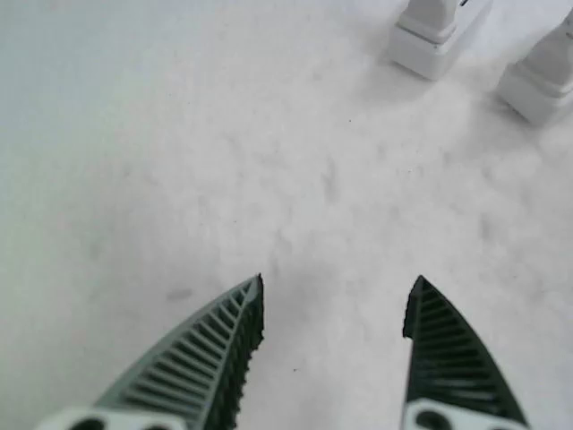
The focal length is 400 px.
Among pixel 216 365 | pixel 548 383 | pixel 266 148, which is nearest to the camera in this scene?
pixel 216 365

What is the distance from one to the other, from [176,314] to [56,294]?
0.067 meters

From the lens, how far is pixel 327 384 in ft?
0.547

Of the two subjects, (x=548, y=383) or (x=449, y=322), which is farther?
(x=548, y=383)

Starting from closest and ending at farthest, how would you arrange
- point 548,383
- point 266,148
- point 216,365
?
point 216,365 < point 548,383 < point 266,148

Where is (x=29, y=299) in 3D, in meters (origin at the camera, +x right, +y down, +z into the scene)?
(-0.131, 0.042, 0.207)

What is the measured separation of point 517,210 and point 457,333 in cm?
8.9

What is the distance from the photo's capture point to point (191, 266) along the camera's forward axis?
0.196 metres

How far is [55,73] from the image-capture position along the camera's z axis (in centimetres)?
25.8

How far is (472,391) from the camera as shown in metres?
0.082

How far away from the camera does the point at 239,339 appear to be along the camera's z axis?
103 mm

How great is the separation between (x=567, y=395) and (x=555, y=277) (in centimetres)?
4.3

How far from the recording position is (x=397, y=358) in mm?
163

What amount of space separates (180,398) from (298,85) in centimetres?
16.7

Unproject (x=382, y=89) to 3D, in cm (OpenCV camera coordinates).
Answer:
(4.6, -6.2, 19.6)

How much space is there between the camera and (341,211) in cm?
18.5

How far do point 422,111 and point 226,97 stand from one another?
101mm

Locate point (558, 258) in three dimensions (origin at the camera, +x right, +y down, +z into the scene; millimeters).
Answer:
(105, 16, 157)

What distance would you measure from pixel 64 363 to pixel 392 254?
162 mm

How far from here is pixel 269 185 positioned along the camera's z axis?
0.198 m

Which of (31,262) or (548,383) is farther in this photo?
(31,262)

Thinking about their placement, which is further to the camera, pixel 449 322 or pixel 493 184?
pixel 493 184

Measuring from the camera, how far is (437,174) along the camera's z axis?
17.8 cm
